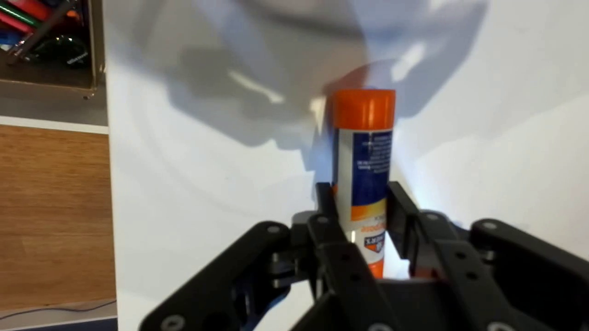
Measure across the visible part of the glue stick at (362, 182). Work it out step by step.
Actual span ≈ 2.5 cm
Endpoints: (332, 181), (387, 184)
Apparent span = √((387 - 332)² + (184 - 181)²) = 55 px
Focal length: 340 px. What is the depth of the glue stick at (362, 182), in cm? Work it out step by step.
Distance from the camera = focal length · actual span / apparent span = 340 · 2.5 / 55 = 15.5 cm
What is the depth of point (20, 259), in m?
1.124
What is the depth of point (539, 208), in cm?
25.4
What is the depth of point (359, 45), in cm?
15.4
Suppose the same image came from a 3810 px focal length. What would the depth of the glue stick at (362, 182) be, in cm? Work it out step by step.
Distance from the camera = focal length · actual span / apparent span = 3810 · 2.5 / 55 = 173.2 cm
